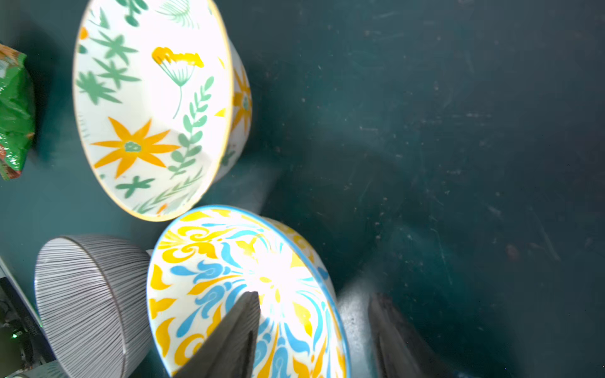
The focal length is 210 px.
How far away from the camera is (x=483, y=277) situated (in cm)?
11.6

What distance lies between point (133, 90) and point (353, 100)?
148mm

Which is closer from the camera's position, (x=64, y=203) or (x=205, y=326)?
(x=205, y=326)

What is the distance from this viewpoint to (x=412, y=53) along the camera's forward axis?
0.390 feet

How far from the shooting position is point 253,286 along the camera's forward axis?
14.2 centimetres

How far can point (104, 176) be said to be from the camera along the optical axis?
127mm

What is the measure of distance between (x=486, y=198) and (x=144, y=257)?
236 millimetres

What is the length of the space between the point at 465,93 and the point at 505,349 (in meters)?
0.131

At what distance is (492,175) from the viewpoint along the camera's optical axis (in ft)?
0.363

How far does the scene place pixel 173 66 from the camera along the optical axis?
146mm

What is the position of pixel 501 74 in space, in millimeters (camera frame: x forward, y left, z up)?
(106, -98, 52)

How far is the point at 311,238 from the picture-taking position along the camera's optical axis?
0.150 meters

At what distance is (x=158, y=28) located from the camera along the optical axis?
0.134 metres

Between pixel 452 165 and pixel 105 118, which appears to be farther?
pixel 105 118

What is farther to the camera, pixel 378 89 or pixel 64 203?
pixel 64 203

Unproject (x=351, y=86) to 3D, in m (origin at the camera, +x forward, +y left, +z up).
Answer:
(0.131, -0.029, 0.057)

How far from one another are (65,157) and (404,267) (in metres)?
0.375

